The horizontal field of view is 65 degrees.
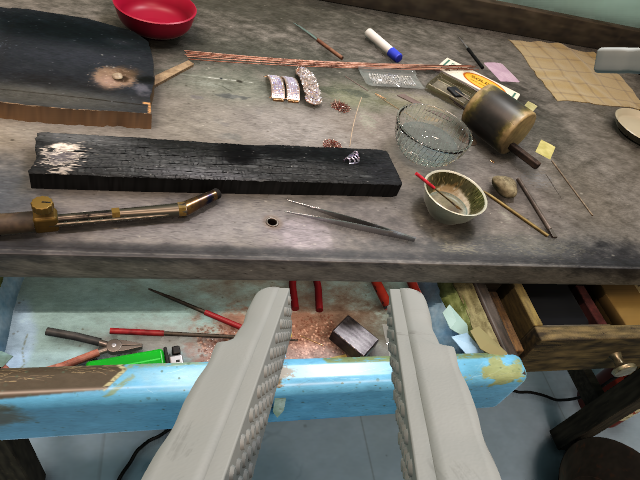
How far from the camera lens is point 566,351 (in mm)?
528

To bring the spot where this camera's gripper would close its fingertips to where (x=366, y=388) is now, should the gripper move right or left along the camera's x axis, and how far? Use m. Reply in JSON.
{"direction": "right", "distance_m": 0.033}

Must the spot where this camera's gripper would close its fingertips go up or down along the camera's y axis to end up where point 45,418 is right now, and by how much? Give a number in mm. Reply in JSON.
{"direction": "down", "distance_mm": 107}

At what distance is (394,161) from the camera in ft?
1.91

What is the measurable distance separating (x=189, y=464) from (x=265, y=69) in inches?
24.61

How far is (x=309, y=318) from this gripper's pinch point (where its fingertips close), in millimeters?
349

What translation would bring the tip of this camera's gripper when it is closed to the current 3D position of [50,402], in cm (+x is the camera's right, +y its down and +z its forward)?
(-19.7, 9.2, 18.9)

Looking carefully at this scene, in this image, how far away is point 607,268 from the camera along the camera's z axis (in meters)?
0.55

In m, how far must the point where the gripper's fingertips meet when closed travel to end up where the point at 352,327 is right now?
0.34

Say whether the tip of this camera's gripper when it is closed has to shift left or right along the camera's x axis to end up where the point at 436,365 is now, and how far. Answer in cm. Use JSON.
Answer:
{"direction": "right", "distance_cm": 2.1}

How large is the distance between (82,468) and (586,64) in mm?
1229

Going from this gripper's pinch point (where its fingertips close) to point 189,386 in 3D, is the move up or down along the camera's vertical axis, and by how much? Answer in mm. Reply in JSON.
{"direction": "down", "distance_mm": 88}

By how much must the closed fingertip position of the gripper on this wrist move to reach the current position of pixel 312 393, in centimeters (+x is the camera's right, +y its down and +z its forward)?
(-1.3, 10.2, 24.4)

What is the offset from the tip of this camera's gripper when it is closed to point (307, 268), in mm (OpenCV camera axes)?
(-18, 2, 292)

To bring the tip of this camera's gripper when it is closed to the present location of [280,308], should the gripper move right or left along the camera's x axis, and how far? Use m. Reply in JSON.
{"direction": "left", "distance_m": 0.018}

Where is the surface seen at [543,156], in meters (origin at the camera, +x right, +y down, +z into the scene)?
(0.299, -0.112, 0.671)

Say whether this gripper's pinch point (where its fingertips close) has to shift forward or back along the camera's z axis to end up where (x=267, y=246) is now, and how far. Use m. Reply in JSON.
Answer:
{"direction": "forward", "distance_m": 0.284}

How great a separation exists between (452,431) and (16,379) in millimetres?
360

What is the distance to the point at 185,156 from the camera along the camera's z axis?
47.6 cm

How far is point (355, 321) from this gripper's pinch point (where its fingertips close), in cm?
34.2
